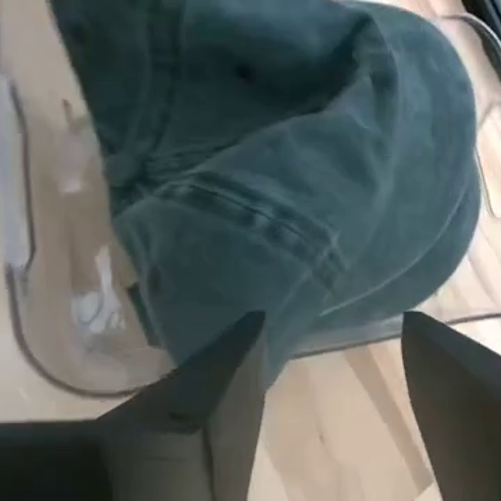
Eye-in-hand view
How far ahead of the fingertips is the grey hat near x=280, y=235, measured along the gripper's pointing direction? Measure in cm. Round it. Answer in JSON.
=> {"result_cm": 5}
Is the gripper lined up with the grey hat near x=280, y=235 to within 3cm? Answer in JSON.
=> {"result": true}
